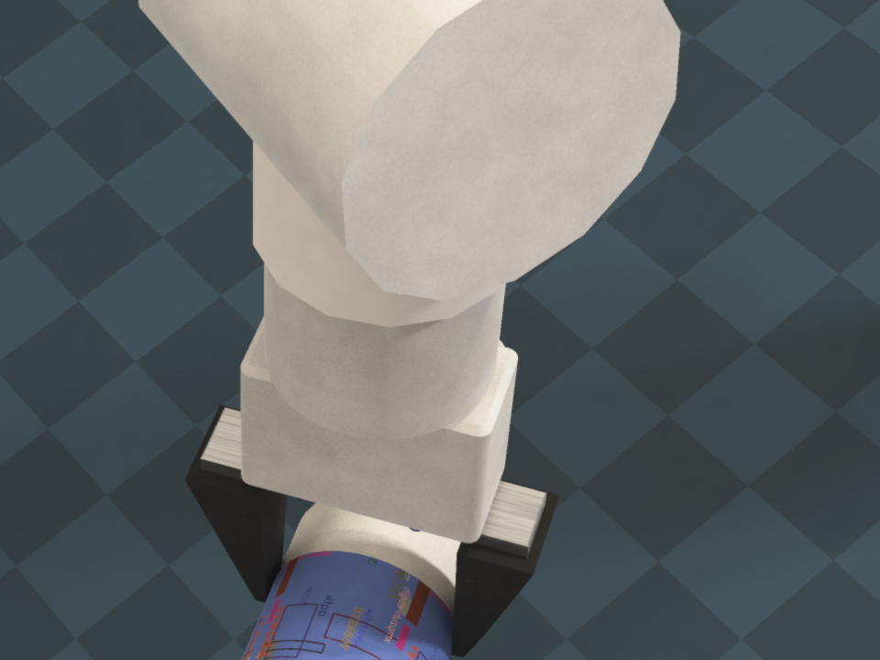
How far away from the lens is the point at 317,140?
520 millimetres

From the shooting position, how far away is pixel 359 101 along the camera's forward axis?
50.7 cm

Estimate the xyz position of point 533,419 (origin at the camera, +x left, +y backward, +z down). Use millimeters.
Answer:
(-42, -1073, 40)

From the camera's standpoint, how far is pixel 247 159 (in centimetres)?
119.9

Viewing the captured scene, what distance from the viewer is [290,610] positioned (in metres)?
0.716

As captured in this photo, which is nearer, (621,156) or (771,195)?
(621,156)

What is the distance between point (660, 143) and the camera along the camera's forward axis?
1148 millimetres

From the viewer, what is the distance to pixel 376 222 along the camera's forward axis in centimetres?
52.9

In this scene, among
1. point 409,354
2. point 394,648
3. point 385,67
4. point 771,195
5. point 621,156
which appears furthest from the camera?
point 771,195

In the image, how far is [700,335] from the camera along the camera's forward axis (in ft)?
3.540

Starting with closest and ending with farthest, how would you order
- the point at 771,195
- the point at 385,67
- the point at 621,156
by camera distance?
1. the point at 385,67
2. the point at 621,156
3. the point at 771,195

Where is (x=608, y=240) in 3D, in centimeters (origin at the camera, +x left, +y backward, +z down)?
(-7.9, -112.1, -4.2)

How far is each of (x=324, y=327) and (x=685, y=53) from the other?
1.986 feet

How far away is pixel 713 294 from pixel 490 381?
0.457 meters

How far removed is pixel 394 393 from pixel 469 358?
2.2 cm

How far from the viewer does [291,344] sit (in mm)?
621

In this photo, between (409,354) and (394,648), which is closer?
(409,354)

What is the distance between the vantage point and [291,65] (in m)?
0.525

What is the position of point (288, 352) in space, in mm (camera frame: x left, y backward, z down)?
(40, -625, 6)

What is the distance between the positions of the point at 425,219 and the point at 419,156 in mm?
20

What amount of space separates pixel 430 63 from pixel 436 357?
0.125m

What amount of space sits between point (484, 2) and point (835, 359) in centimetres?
58.4

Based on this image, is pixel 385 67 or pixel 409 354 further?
pixel 409 354
